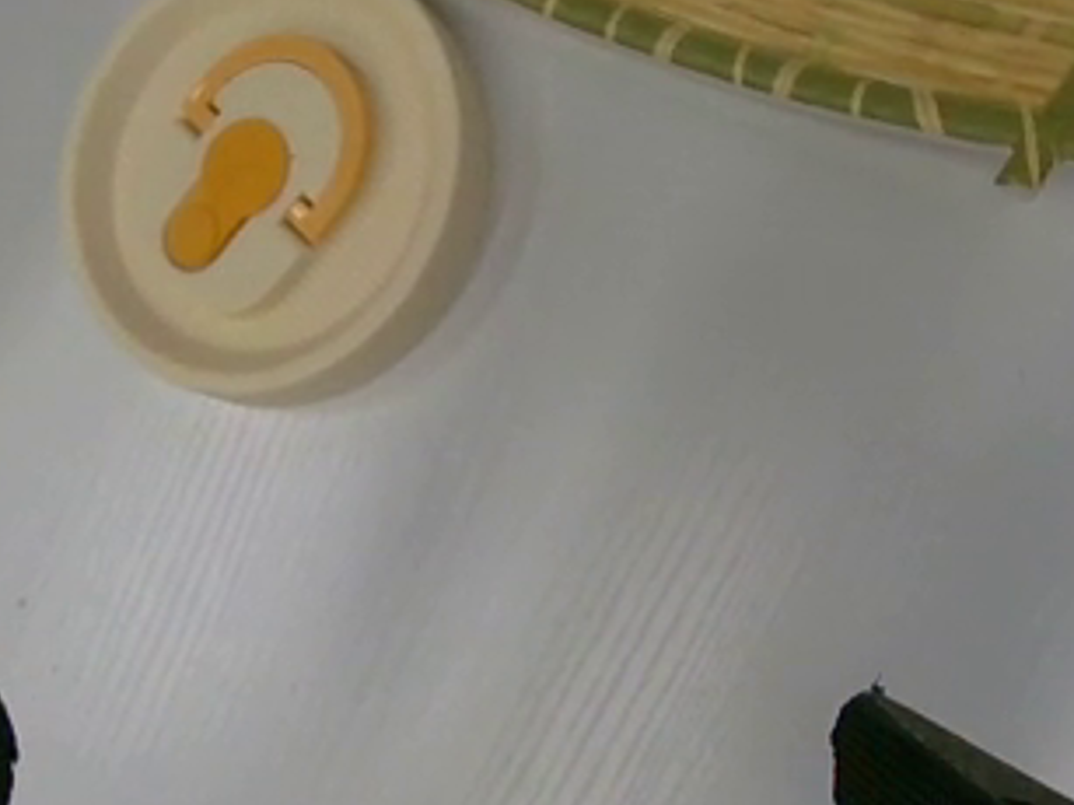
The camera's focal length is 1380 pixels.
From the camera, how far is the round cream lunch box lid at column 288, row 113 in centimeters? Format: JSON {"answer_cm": 33.9}
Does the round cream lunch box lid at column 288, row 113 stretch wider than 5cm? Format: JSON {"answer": true}
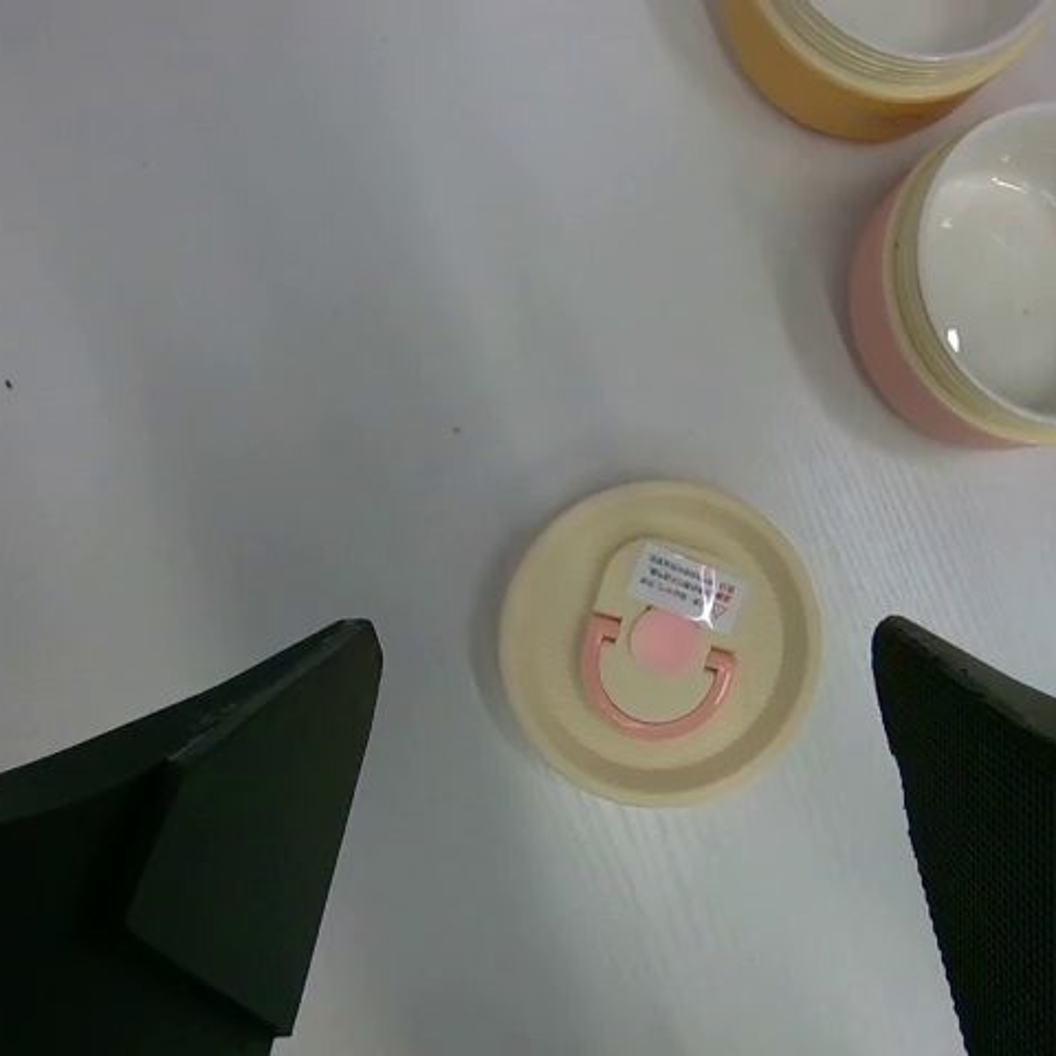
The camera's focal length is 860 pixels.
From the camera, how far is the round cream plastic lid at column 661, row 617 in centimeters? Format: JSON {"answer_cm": 30.1}
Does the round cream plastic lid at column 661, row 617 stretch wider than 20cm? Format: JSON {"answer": false}
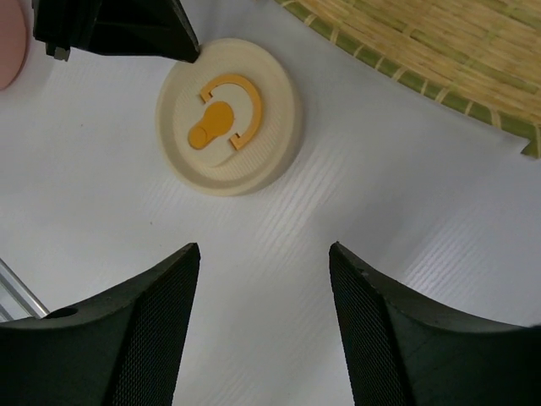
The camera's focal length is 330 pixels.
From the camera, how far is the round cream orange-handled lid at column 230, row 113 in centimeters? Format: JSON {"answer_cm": 24.0}
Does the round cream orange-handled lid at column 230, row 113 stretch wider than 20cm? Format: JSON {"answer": false}
